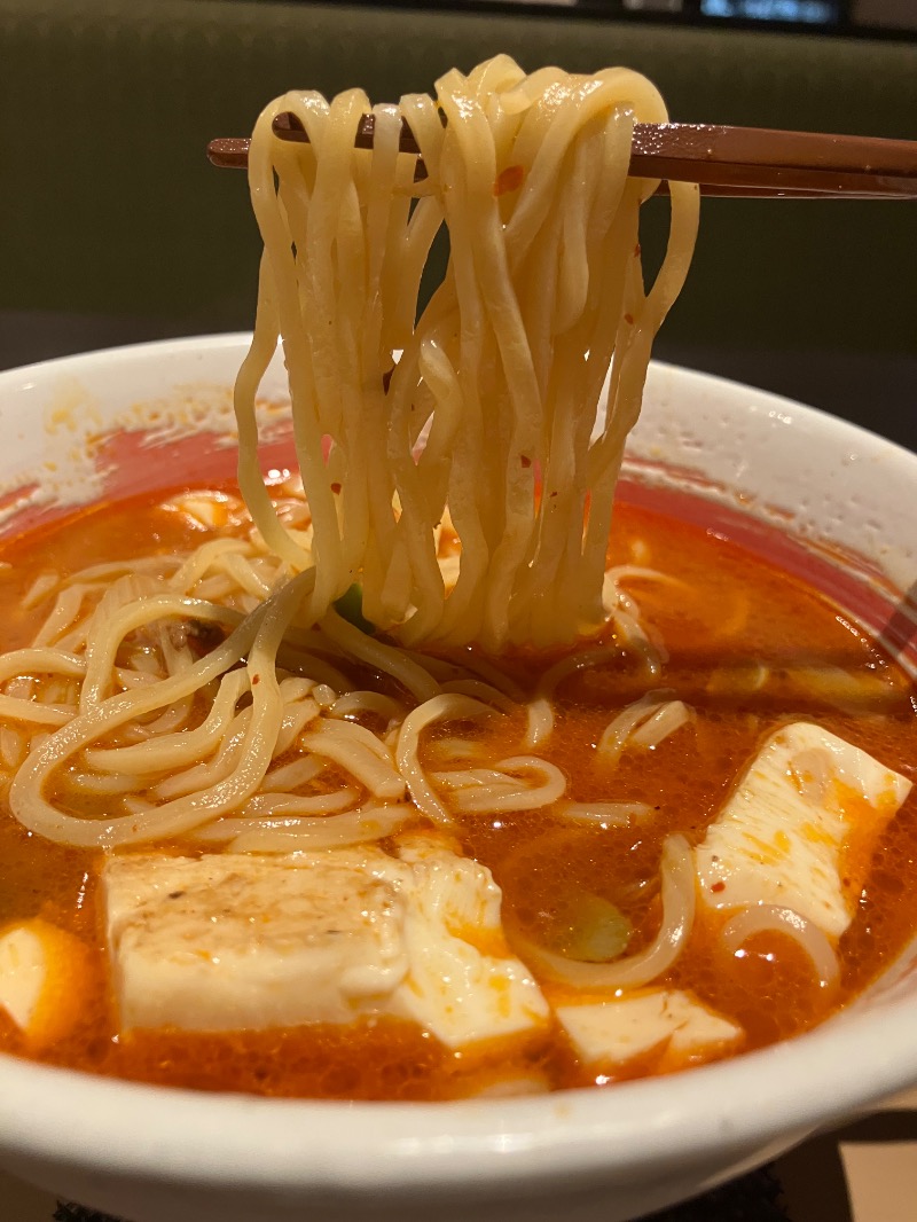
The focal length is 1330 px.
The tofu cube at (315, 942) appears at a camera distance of 17 centimetres.
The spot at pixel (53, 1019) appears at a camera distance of 17 centimetres.
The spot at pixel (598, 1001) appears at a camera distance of 18 centimetres.
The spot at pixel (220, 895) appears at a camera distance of 18 centimetres.
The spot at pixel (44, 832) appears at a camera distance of 19 centimetres.
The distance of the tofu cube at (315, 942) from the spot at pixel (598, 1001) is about 4 centimetres.
